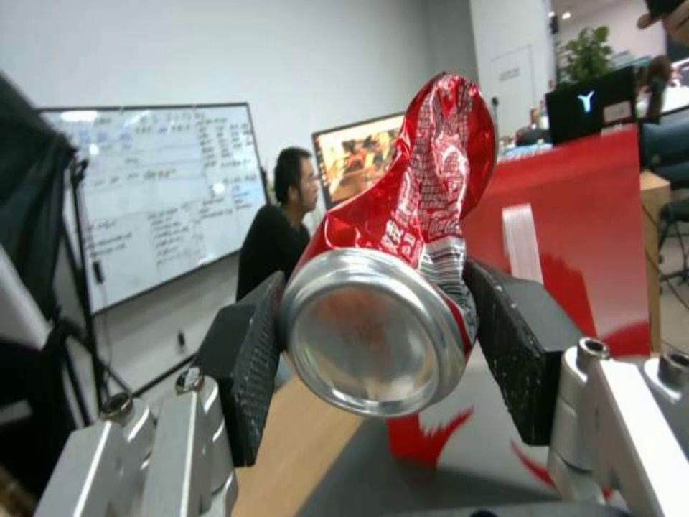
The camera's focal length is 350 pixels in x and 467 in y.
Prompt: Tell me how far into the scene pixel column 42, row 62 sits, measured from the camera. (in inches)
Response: 74.6 in

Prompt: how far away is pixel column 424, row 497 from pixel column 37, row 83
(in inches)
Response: 97.8 in

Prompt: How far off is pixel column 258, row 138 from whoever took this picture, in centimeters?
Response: 300.9 cm

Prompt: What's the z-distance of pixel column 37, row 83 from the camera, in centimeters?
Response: 187.5 cm

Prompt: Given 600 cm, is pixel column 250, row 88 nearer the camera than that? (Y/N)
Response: Y

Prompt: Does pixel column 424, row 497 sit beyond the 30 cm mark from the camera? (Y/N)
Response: Y

